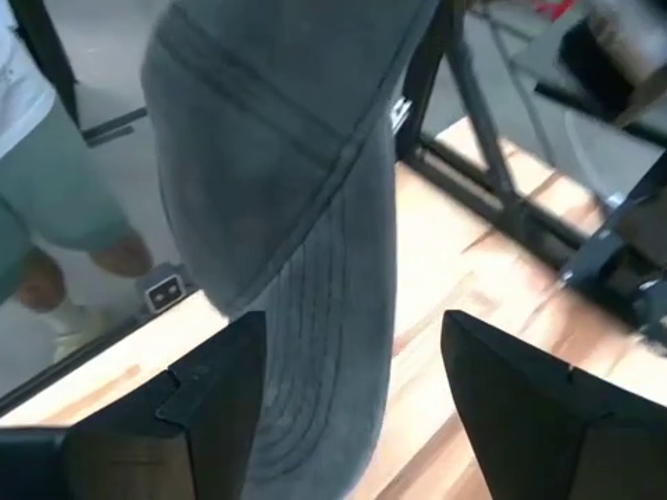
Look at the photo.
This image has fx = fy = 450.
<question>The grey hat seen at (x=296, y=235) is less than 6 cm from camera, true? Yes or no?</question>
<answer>No</answer>
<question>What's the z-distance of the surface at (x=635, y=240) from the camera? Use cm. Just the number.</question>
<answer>52.8</answer>
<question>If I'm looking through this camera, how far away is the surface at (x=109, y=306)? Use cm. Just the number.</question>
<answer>147.9</answer>
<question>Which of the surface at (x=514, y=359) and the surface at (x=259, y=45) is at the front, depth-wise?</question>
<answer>surface at (x=514, y=359)</answer>
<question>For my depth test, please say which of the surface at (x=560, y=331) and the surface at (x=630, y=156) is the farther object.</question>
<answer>surface at (x=630, y=156)</answer>
